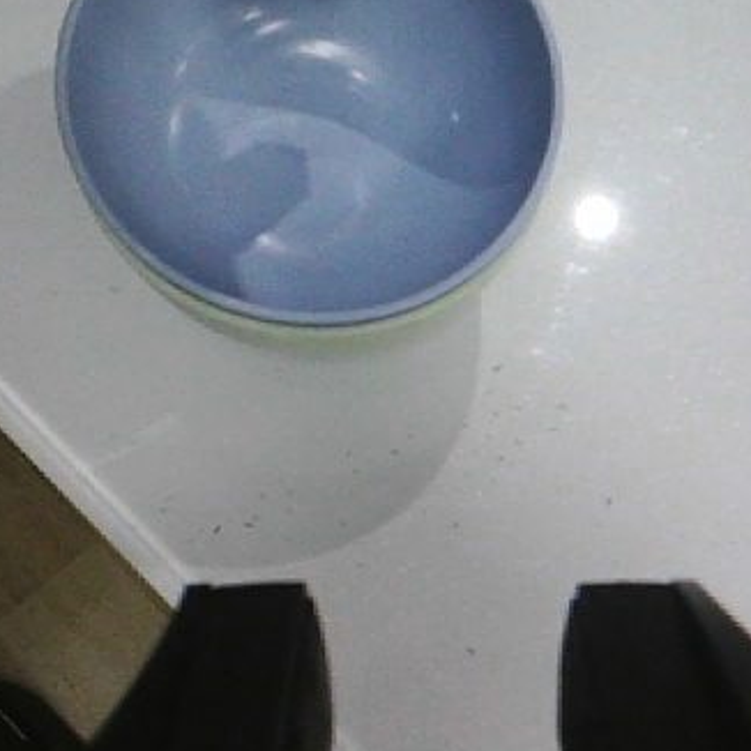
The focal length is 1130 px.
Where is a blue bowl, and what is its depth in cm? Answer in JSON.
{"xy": [312, 139], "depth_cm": 36.0}
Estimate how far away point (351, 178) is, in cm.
35.8
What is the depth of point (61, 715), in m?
0.983
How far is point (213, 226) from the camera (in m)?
0.343
